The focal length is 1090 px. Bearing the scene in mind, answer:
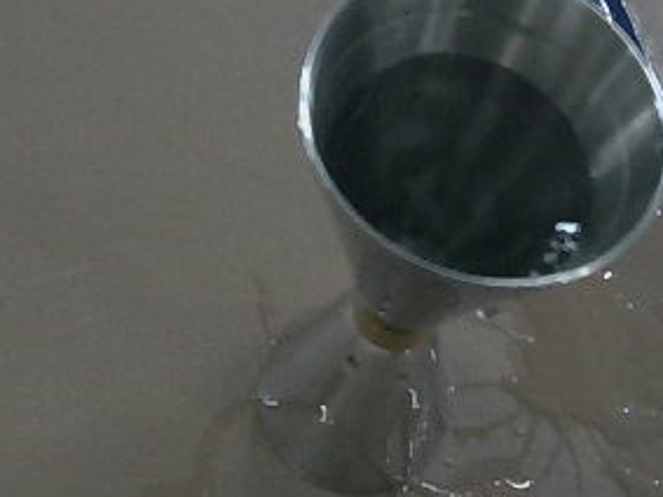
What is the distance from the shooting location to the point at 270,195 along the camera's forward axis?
0.840 ft

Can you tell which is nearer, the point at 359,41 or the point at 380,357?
the point at 359,41

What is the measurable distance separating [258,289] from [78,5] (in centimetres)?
8.6

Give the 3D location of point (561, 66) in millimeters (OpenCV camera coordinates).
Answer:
(32, -25, 149)

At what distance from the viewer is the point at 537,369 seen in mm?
245

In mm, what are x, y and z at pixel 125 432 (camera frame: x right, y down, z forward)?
(-41, 37, 231)

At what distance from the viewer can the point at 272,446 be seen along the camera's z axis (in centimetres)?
23.1

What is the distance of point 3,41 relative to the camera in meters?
0.265

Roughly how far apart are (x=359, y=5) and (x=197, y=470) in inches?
4.73

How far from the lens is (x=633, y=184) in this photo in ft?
0.456

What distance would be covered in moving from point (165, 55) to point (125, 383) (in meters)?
0.082

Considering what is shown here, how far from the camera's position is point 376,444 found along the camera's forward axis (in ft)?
0.758

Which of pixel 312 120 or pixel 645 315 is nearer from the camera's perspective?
pixel 312 120

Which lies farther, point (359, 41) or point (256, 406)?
point (256, 406)

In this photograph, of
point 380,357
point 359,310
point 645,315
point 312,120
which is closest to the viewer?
point 312,120

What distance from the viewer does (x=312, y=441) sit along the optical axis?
9.02 inches

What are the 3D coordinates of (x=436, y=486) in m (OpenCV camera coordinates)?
(0.022, 0.050, 0.232)

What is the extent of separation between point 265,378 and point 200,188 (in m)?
0.048

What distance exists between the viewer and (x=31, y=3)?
271 millimetres

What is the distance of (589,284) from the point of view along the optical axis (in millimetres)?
255

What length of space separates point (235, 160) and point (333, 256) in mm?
33

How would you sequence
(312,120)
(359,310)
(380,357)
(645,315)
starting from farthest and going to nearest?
(645,315) > (380,357) > (359,310) > (312,120)
